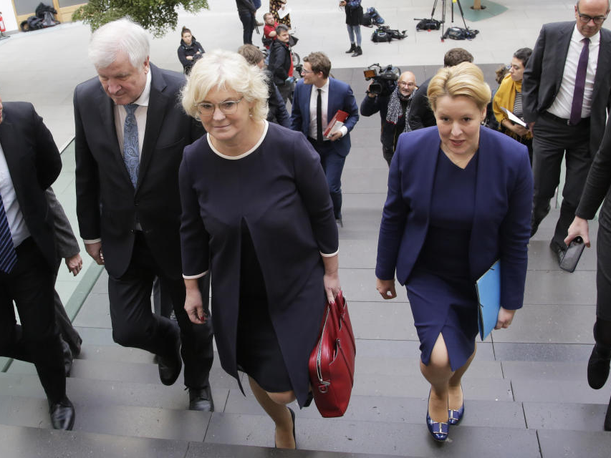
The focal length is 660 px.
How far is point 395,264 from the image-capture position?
10.2 ft

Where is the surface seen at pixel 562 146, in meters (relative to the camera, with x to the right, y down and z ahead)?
(1.89, -0.61, 4.85)

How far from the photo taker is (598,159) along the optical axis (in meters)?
3.09

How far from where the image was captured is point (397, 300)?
4.84 m

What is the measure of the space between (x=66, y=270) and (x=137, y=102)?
2.31m

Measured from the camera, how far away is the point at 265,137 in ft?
8.74

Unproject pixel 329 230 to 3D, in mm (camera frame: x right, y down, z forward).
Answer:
(104, 8, 2833)

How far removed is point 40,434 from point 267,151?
1722 mm

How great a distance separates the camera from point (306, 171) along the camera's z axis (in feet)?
8.76

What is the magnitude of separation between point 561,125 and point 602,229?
1877 mm

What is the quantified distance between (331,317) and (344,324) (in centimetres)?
11

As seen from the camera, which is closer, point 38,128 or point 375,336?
point 38,128

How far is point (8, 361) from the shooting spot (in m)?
4.27

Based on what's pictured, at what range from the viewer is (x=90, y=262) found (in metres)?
5.38

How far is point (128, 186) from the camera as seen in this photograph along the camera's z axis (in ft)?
10.2

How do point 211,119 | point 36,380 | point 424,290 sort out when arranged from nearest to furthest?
point 211,119 < point 424,290 < point 36,380

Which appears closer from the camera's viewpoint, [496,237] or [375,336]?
[496,237]

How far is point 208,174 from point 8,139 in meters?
1.11

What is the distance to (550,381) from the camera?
3.73 meters

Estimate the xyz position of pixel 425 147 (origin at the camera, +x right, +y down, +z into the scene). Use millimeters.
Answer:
(505, -344, 2775)

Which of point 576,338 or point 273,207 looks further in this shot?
point 576,338

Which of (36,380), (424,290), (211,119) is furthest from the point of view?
(36,380)

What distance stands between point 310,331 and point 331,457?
570 mm
